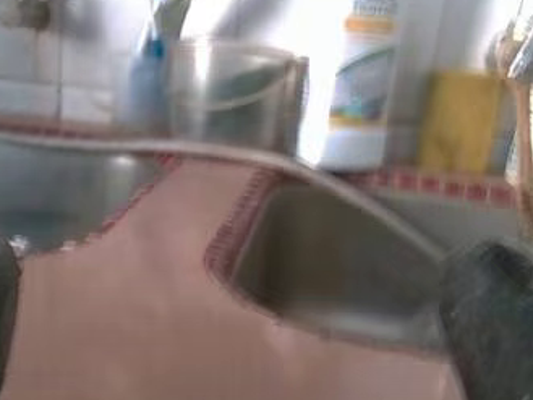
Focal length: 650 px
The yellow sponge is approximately 2.6 inches in width.
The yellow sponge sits 23.3 inches from the camera.
